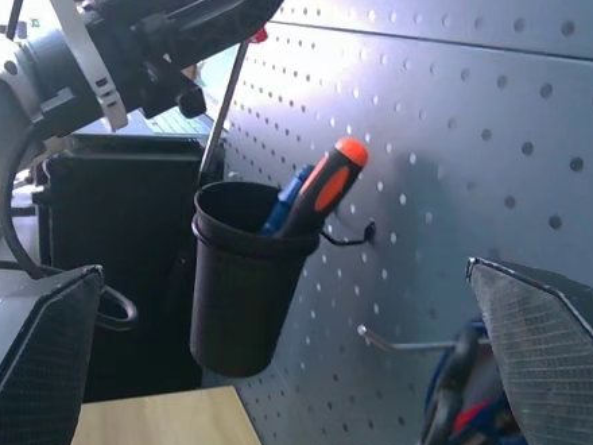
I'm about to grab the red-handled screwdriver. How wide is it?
2.3 centimetres.
